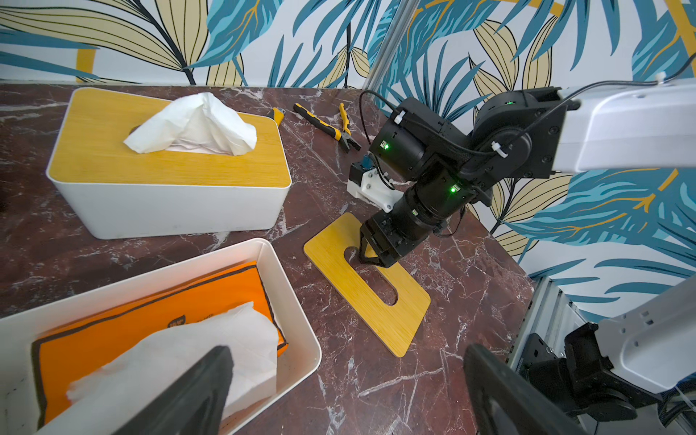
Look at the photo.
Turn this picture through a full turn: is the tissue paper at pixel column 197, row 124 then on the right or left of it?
Left
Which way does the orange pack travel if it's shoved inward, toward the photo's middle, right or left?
Right
